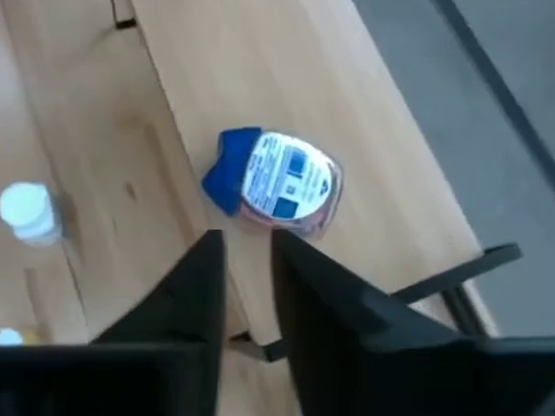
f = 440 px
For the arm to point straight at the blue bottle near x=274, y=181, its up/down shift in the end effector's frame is 2 inches down.
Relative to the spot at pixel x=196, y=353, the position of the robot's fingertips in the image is higher.
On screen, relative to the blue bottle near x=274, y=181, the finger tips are lower.
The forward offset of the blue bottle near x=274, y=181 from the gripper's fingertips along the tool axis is 8 inches.
